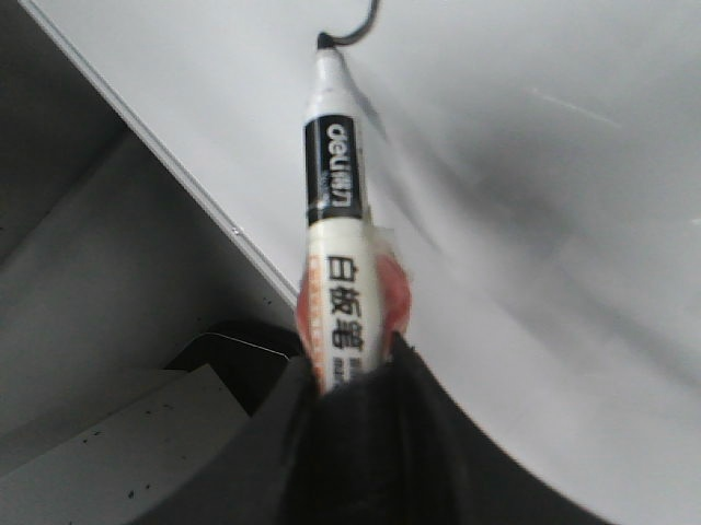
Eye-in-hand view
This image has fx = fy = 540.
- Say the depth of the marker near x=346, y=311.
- 11.7 cm
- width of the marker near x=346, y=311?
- 1.5 cm
